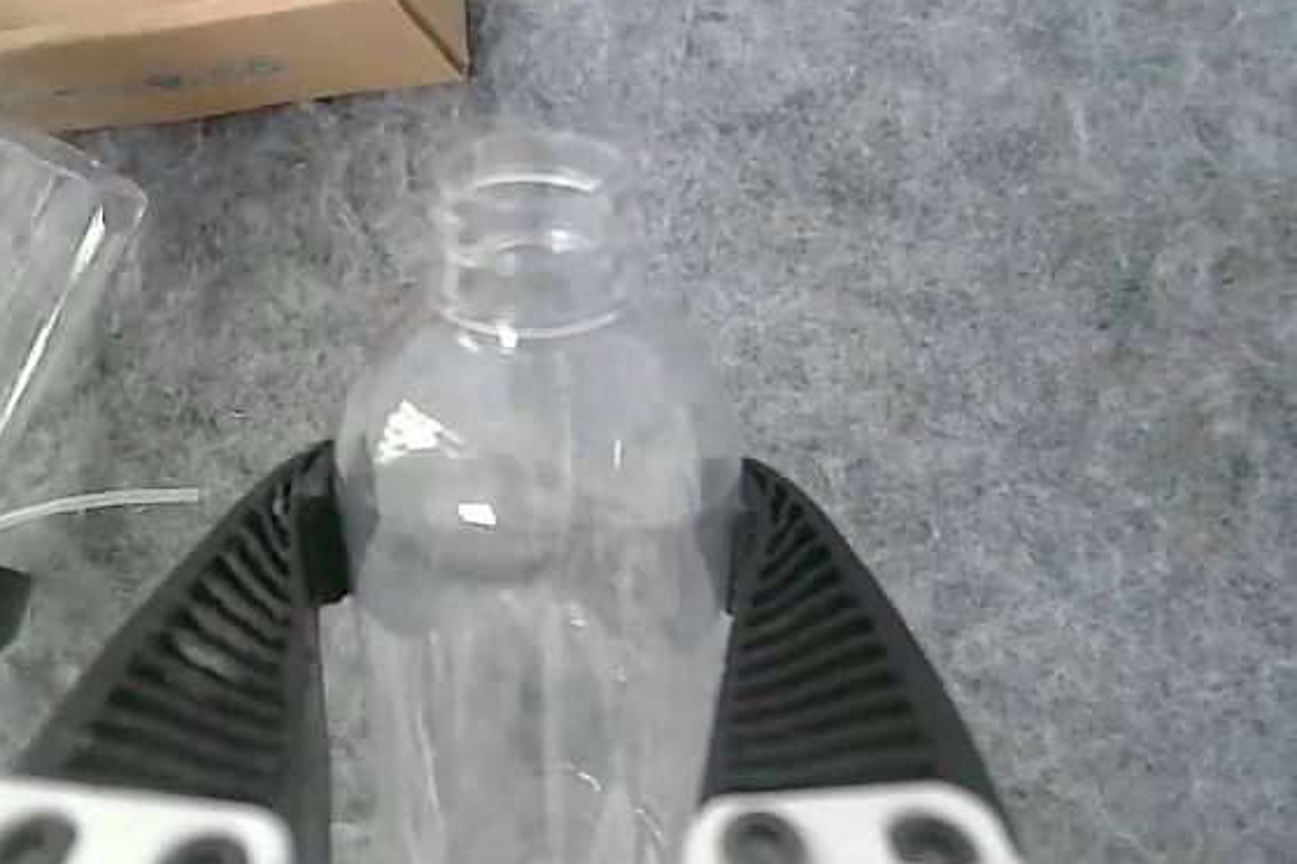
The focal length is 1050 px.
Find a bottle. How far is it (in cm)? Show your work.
Location: (466, 541)
Edge pixels: (343, 500), (734, 500)
Span in pixels = 734 - 343 = 391 px
True span ≈ 4.7 cm
Distance from the camera = focal length * true span / span in pixels = 1050 * 4.7 / 391 = 12.6 cm
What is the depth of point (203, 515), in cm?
25.2
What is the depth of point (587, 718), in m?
0.133
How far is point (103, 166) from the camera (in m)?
0.270
